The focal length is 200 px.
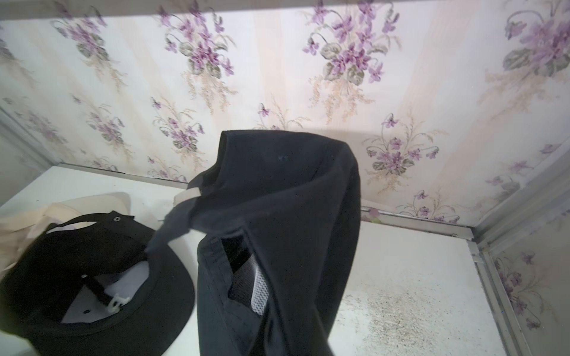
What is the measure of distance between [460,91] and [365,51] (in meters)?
0.137

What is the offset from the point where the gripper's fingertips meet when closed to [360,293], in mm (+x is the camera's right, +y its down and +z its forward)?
(127, 137, 250)

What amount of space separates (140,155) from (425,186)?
2.248 feet

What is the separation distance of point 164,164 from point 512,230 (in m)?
0.773

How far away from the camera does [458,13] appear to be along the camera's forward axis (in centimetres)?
21.8

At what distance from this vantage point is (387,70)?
276 mm

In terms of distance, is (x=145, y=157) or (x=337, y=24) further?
(x=145, y=157)

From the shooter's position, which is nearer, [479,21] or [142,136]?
[479,21]

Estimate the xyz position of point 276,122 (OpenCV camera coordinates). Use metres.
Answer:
(-0.019, -0.097, 0.382)

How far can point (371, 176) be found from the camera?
1.374 ft

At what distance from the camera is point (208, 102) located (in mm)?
384

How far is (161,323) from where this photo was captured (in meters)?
0.319

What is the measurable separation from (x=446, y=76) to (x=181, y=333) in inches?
20.82

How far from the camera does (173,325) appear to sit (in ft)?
1.060

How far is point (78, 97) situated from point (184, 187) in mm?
286

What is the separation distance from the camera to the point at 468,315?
31.5 centimetres

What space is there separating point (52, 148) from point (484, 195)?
43.55 inches

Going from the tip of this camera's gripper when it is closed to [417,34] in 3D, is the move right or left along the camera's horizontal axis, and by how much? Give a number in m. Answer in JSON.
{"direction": "right", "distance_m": 0.157}

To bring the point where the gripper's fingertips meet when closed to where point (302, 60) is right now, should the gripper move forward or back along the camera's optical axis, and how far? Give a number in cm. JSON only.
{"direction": "forward", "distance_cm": 19.9}

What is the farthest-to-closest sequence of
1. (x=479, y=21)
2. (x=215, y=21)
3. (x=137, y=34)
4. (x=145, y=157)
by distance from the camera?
(x=145, y=157) > (x=137, y=34) > (x=215, y=21) > (x=479, y=21)

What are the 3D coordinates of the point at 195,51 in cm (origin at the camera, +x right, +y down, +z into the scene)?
(-14.8, -18.9, 32.1)

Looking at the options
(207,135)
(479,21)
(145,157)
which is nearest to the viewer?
(479,21)

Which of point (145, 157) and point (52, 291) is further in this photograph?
point (145, 157)

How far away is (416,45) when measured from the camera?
0.814 ft

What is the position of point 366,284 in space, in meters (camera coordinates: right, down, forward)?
(0.141, 0.178, 0.353)

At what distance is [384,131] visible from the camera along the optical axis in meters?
0.341

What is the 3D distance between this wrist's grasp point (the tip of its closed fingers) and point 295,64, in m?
0.293
